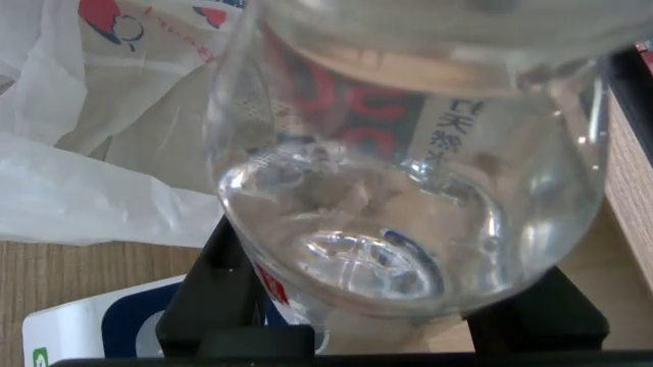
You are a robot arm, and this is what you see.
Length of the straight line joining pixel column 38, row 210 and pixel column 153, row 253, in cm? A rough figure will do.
I'd say 10 cm.
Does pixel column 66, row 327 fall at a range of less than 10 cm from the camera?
No.
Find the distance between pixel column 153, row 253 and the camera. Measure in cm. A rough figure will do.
Pixel column 153, row 253 sits about 21 cm away.
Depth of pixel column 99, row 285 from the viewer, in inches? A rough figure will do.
Looks like 7 in.
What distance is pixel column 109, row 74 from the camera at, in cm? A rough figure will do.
24 cm, roughly.
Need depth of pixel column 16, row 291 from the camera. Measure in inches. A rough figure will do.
About 7 in from the camera.
